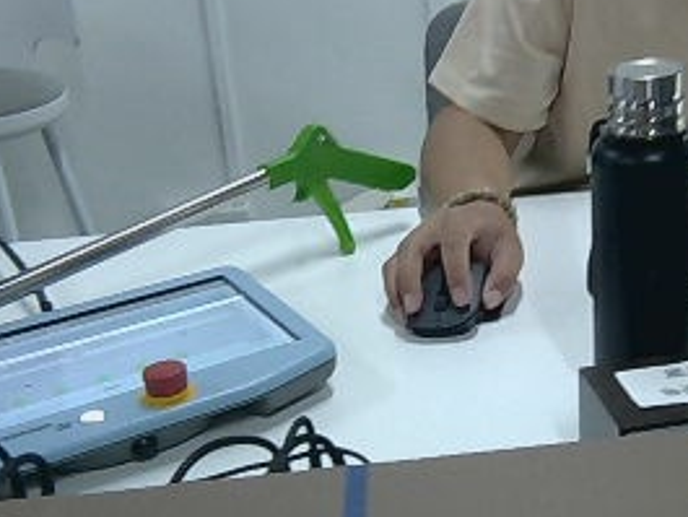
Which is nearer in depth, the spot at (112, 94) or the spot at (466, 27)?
the spot at (466, 27)
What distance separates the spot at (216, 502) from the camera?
545 mm
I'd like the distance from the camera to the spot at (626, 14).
1139 mm
